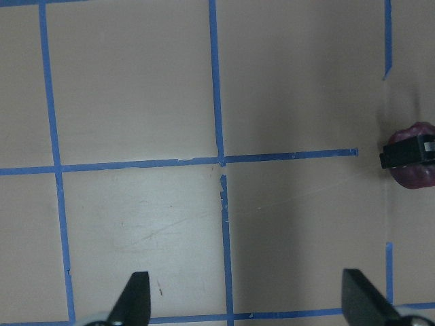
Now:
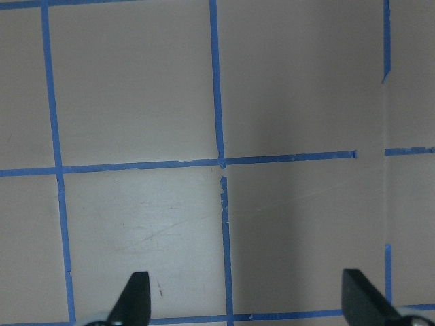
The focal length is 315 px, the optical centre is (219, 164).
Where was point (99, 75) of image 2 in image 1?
[98, 73]
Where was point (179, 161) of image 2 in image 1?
[179, 160]
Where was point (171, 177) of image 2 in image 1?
[171, 176]
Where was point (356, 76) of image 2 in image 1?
[357, 73]
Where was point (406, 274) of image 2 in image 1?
[407, 273]
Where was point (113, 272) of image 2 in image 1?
[112, 271]
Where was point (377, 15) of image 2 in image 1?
[378, 12]
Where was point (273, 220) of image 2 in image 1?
[273, 218]
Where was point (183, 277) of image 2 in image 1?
[183, 276]
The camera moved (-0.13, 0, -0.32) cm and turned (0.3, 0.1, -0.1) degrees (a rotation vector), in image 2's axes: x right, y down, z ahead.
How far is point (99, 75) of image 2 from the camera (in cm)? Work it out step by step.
In image 1: (98, 73)
Lens distortion: small
Without the rotation = (98, 73) rotated by (-0.3, -0.1, 0.1) degrees = (98, 75)
Disparity in x = 98 - 99 = -1 px, too small to triangulate
Depth by eye: about 45.3 cm
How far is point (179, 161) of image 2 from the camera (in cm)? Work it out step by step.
In image 1: (179, 160)
Lens distortion: small
Without the rotation = (179, 160) rotated by (-0.3, -0.1, 0.1) degrees = (178, 162)
Disparity in x = 178 - 179 = -1 px, too small to triangulate
Depth by eye: about 46.2 cm
